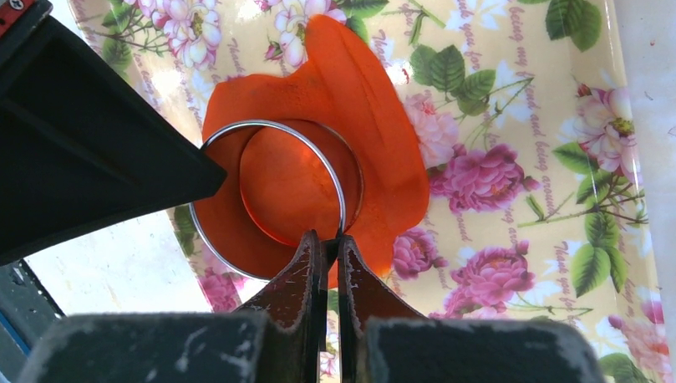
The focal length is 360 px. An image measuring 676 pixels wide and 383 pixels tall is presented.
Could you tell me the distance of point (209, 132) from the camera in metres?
0.188

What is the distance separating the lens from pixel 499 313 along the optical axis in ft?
0.565

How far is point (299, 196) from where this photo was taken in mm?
178

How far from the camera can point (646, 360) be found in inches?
6.20

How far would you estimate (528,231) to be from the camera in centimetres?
15.6

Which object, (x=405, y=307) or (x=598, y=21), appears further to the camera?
(x=598, y=21)

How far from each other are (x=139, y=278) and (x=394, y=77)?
0.216 m

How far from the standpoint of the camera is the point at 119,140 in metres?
0.122

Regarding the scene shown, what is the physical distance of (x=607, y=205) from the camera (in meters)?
0.143

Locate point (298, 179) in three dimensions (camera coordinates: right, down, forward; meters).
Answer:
(-0.019, -0.006, 0.175)

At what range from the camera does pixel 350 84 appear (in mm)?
156

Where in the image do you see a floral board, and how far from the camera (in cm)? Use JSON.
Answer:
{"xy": [524, 115], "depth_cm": 14.2}

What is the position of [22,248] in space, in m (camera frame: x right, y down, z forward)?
(-0.090, 0.016, 0.103)

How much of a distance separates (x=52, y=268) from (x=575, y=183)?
346 mm

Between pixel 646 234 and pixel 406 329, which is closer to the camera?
pixel 406 329

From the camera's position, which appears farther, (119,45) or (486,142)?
(119,45)

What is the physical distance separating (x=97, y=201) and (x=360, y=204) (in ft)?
0.342

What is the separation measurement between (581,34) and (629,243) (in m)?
0.083

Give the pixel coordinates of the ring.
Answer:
(265, 123)
